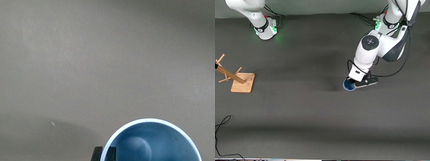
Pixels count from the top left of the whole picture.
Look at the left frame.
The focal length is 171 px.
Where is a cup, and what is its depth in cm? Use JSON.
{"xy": [159, 155], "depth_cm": 20.3}
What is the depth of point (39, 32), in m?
0.34
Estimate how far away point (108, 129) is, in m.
0.34
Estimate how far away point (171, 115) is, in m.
0.35
